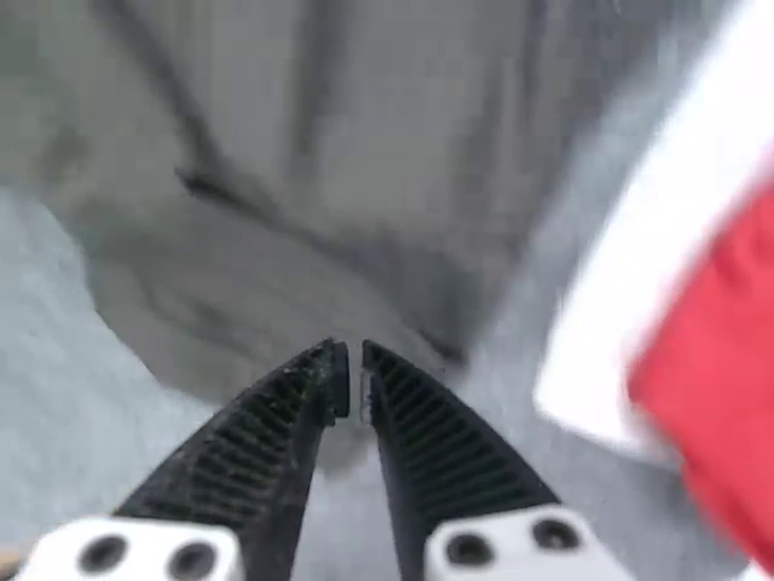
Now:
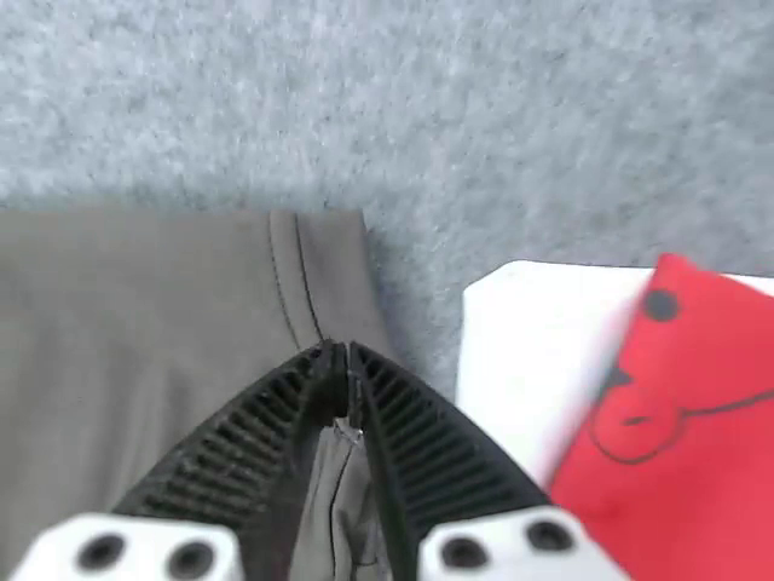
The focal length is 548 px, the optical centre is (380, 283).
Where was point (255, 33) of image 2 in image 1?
out of view
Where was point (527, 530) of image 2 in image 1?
on the gripper
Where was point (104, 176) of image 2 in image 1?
out of view
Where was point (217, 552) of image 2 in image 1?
on the gripper
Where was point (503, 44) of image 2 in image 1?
out of view
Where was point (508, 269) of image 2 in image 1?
out of view
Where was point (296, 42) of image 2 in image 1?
out of view
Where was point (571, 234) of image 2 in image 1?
out of view
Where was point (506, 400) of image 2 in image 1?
[729, 121]
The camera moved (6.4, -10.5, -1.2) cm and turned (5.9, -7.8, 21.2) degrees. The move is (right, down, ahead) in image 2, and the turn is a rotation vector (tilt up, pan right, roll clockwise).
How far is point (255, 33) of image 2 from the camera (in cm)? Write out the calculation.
In image 1: out of view, so can't triangulate
Estimated depth: about 15.5 cm
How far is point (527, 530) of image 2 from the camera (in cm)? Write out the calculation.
In image 1: it moves with the camera, so can't triangulate
Estimated depth: about 7.7 cm
